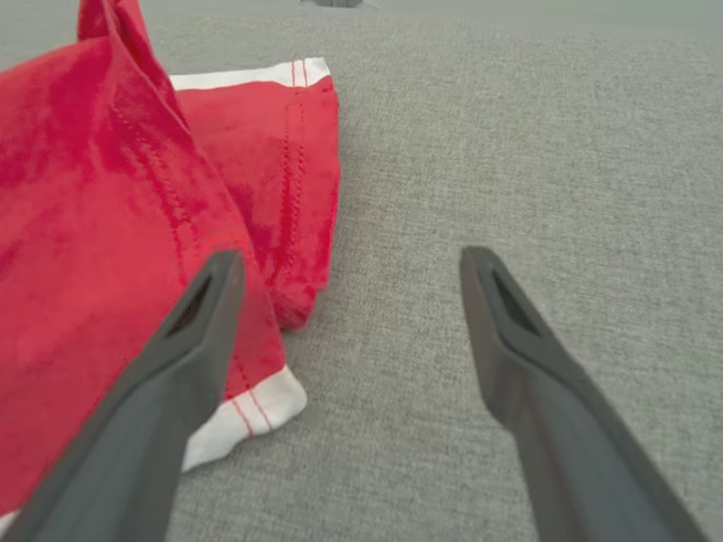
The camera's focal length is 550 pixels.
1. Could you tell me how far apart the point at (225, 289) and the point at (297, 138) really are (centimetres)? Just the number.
9.3
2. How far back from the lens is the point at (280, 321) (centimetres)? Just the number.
15.3
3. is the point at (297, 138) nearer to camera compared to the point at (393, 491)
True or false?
false
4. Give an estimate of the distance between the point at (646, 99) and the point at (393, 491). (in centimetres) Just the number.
20.5
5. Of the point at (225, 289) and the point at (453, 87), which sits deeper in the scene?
point at (453, 87)
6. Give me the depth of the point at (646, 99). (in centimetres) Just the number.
24.3
